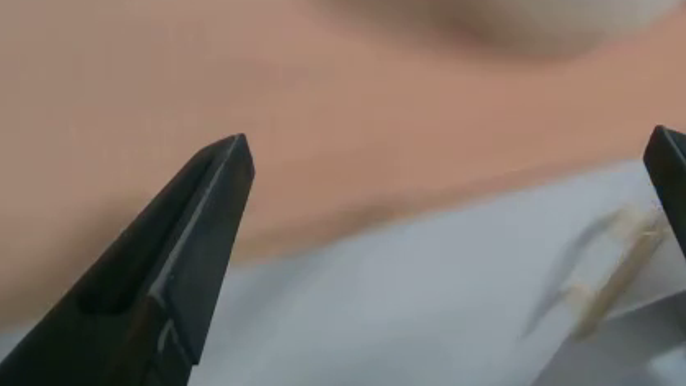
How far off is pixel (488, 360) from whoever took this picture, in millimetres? 433 mm.
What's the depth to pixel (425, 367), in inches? 15.5 in.
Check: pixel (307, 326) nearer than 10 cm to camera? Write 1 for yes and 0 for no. 0
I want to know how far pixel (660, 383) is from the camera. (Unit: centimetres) 80.5 cm.
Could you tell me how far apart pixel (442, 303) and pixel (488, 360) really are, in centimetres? 15.4 cm.
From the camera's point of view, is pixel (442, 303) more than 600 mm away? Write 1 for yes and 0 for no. 0
